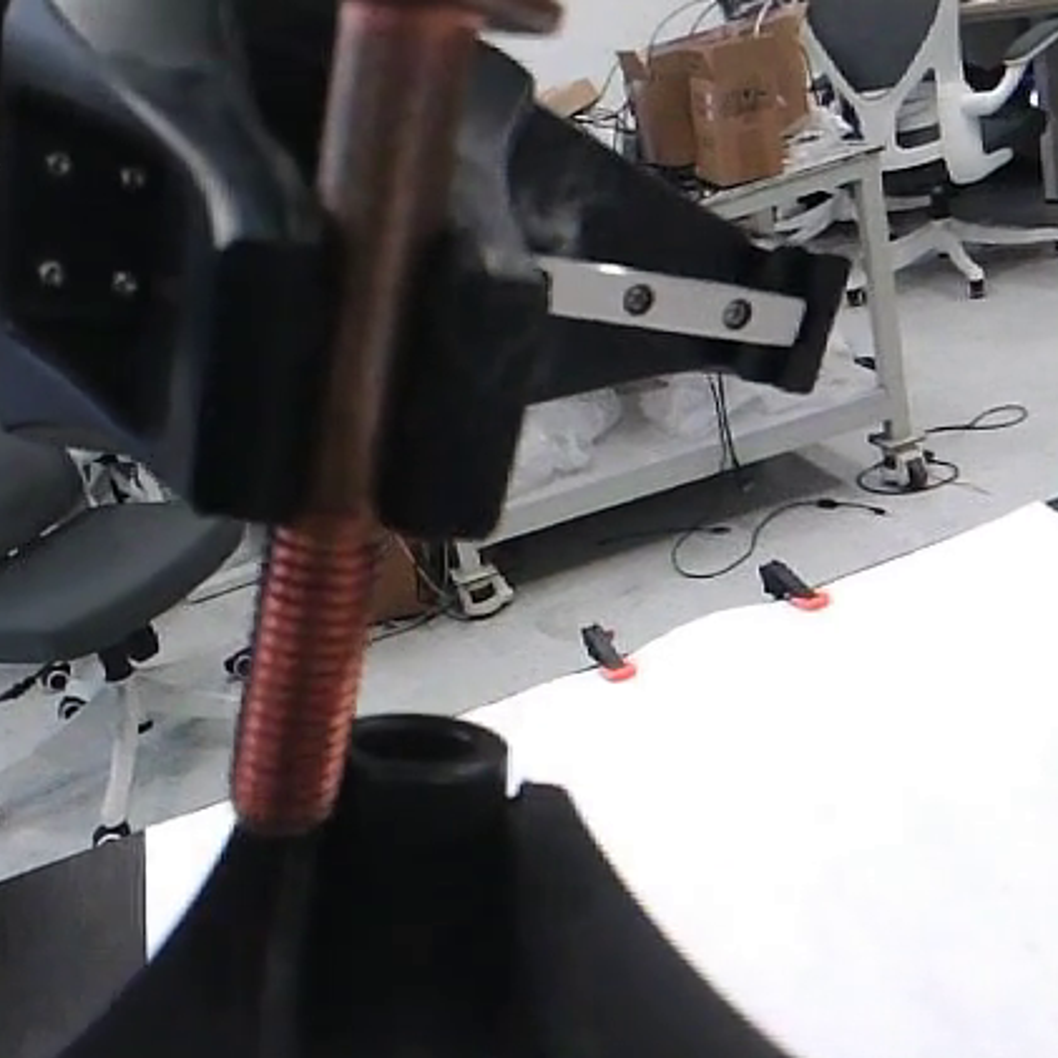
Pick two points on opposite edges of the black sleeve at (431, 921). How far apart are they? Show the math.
Actual size ≈ 1.7 cm
Edges: (312, 914), (508, 927)
Size in pixels = √((508 - 312)² + (927 - 914)²) = 196 px
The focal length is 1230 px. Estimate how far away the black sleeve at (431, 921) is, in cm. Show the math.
Depth = focal length × actual size / size in pixels = 1230 × 1.7 / 196 = 10.7 cm
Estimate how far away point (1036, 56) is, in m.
3.43
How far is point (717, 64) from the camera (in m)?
2.26
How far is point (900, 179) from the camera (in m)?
3.69
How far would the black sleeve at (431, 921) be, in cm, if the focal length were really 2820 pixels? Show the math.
Depth = focal length × actual size / size in pixels = 2820 × 1.7 / 196 = 24.5 cm
